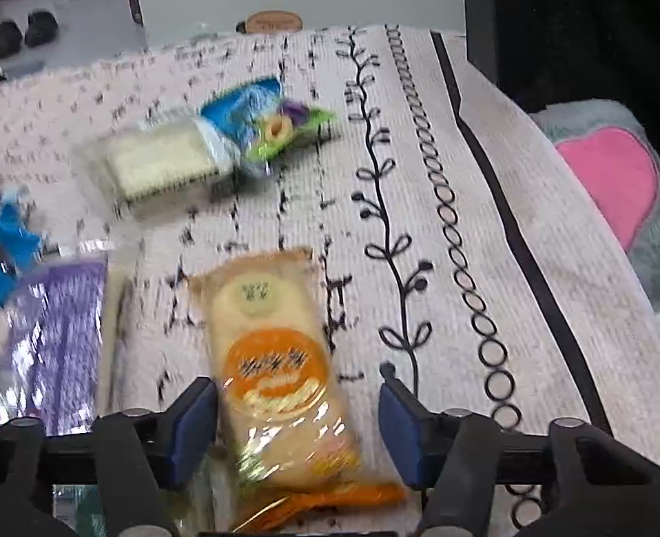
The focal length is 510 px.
### Is the point at 28,211 nearer the camera than the point at 133,1 is? Answer yes or no.
Yes

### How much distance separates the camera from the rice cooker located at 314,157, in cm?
No rice cooker in view, so I can't say.

### Does the purple packet located at 60,337 fall at a range of less than 33 centimeters from the camera? Answer yes or no.
Yes

### Give the pixel coordinates of an orange-labelled bread packet.
277,365

